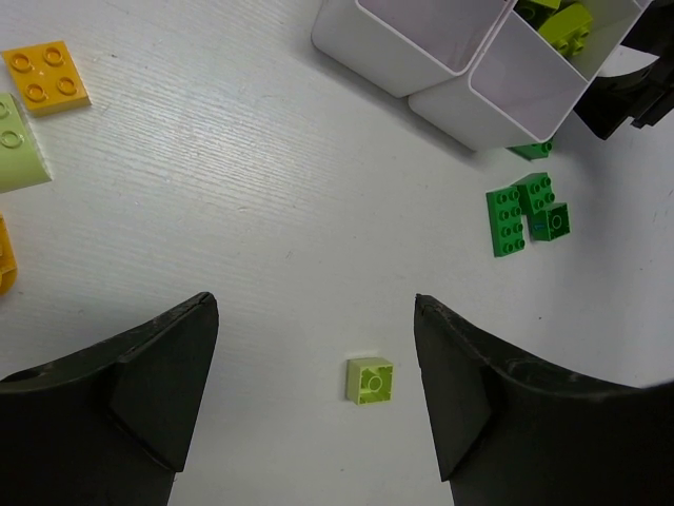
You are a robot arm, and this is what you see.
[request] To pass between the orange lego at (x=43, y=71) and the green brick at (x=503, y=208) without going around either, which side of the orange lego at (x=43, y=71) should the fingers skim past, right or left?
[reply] Right.
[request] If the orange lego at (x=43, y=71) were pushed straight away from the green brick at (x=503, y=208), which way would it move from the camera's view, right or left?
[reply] Left.
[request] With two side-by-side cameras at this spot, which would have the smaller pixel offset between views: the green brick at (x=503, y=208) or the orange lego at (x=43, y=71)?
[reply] The green brick.
